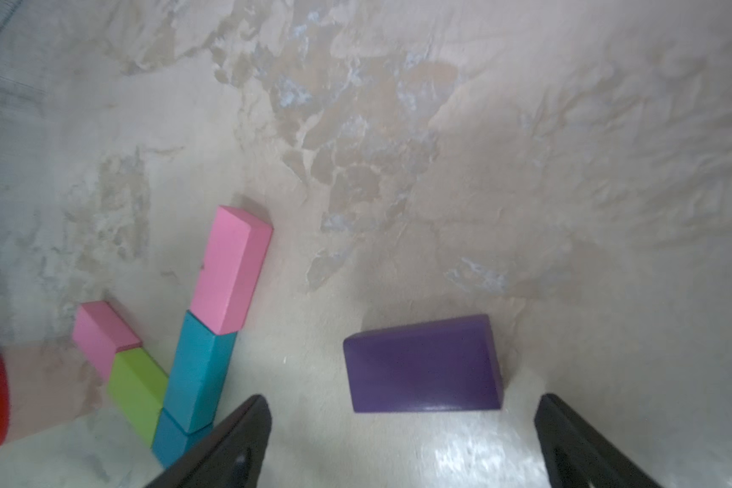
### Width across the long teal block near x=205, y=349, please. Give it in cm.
3.1 cm, roughly.

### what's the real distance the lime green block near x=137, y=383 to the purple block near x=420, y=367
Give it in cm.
The distance is about 20.0 cm.

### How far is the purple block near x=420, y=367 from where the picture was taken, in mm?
110 mm or so.

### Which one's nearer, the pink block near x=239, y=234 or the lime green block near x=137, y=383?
The nearer one is the pink block.

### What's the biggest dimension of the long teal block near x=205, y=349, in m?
That's around 0.060 m.

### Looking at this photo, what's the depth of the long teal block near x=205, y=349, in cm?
16.0 cm or so.

